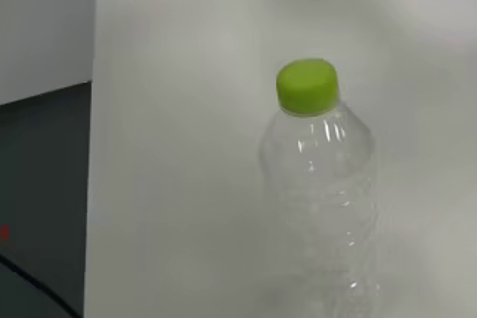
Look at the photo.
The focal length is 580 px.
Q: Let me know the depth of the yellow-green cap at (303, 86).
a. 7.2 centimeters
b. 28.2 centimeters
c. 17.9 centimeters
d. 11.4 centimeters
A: b
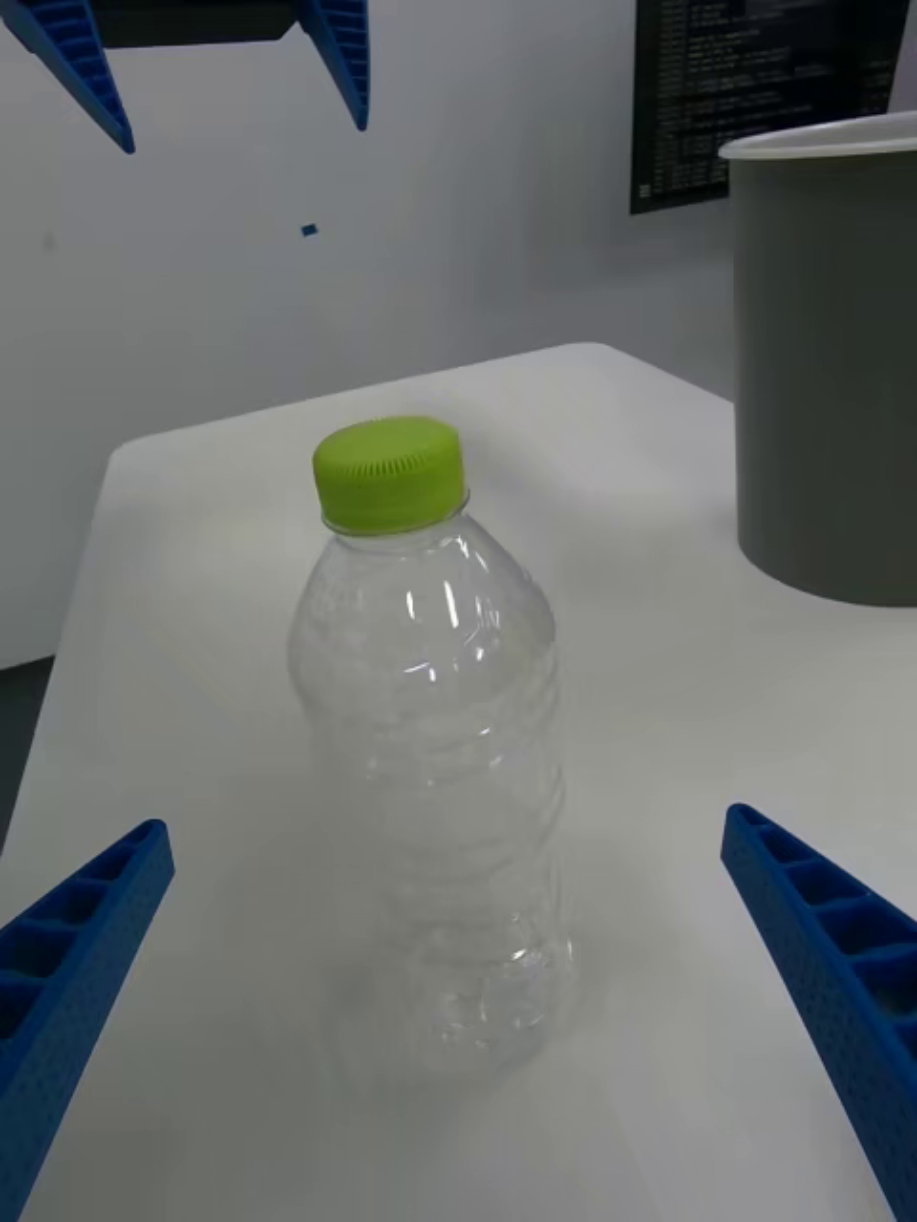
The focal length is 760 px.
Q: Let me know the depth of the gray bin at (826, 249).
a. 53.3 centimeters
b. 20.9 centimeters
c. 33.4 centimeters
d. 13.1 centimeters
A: c
